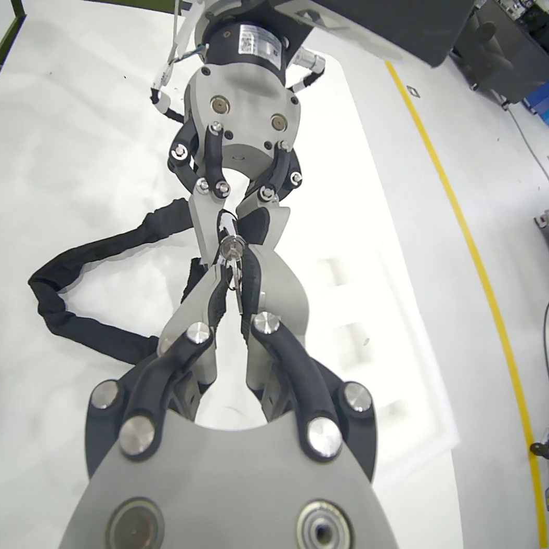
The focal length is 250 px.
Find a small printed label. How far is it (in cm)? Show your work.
Position in the image: (256, 40)
Endpoints: (239, 36), (281, 53)
Span in pixels = sqrt((281 - 239)**2 + (53 - 36)**2) = 45 px
Actual span ~ 3.0 cm
Distance from the camera = focal length * actual span / span in pixels = 250 * 3.0 / 45 = 16.7 cm
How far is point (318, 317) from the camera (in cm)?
28.3
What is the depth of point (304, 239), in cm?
31.1
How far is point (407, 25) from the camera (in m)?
0.078
